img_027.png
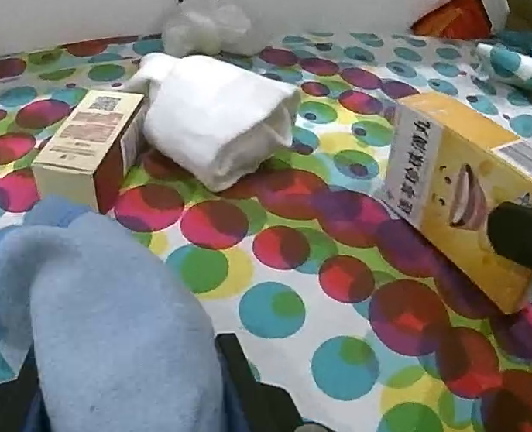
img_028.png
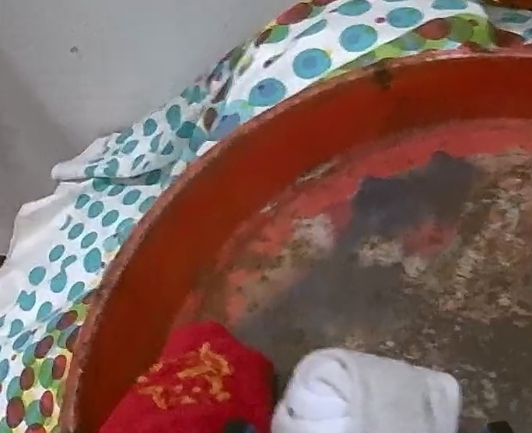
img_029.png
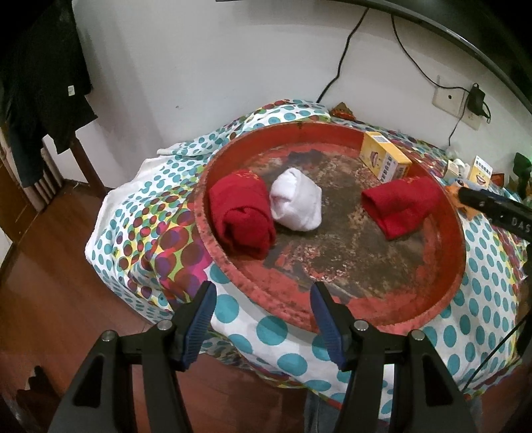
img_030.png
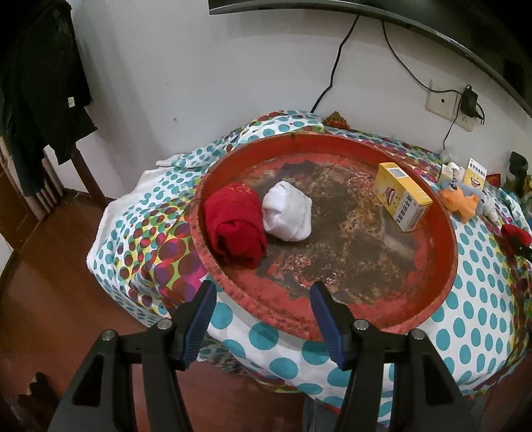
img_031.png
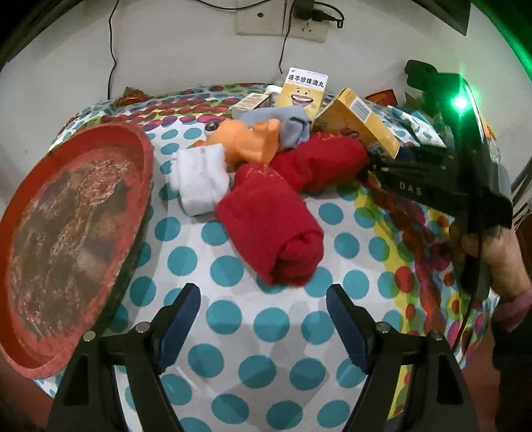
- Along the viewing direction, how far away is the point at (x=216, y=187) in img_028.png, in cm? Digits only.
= 21.4
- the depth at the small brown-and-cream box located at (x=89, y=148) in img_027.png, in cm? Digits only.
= 18.0
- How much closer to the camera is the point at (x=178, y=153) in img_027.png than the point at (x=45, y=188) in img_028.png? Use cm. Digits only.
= 64.4
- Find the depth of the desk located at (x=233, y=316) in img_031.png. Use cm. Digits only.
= 12.9
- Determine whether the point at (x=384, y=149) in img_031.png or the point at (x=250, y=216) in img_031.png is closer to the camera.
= point at (x=250, y=216) in img_031.png
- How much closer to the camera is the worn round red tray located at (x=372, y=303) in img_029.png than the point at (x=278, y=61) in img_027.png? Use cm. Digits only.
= 16.1
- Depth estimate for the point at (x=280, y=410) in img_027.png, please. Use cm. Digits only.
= 8.7
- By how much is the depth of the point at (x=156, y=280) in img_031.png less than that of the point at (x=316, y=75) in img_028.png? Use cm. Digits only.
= 15.6
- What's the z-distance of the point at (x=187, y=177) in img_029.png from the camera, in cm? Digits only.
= 45.6
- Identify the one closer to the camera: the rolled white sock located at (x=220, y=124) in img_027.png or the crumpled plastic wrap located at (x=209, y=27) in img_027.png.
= rolled white sock
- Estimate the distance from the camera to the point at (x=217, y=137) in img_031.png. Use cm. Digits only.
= 17.1
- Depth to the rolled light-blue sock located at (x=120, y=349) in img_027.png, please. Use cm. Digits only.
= 8.9
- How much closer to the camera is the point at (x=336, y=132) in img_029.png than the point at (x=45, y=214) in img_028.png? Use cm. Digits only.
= 24.7
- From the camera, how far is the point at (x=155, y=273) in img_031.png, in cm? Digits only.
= 14.0
